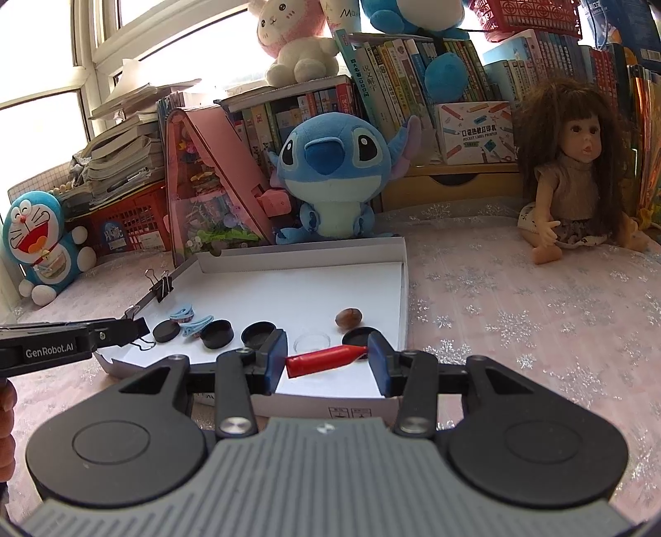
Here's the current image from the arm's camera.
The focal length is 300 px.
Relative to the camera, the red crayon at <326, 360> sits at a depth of 4.7 in.
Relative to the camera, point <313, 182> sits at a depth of 14.2 in.
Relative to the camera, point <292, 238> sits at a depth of 15.5 in.
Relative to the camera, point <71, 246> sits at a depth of 20.4 in.
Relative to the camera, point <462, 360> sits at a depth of 8.5 in.
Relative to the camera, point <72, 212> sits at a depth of 20.7 in.
